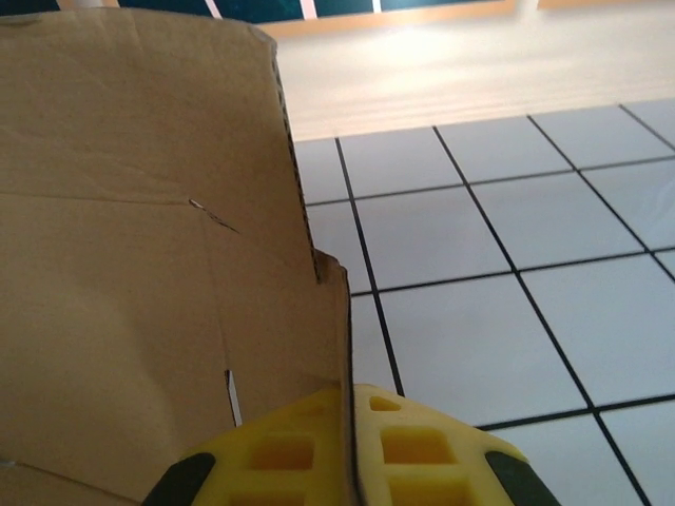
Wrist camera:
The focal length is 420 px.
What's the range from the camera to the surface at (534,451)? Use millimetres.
I'd estimate 210 mm.
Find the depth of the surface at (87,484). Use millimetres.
The surface at (87,484) sits about 211 mm away.
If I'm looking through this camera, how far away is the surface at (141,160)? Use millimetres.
The camera is 116 mm from the surface at (141,160).
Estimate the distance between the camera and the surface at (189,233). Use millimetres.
Estimated at 122 mm.
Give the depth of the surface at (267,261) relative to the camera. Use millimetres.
I'd say 116 mm.
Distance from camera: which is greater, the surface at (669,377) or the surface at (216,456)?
It would be the surface at (669,377).
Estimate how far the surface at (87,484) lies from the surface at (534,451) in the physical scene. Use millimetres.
Best guess: 229 mm.
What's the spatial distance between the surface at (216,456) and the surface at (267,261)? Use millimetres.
My estimate is 61 mm.
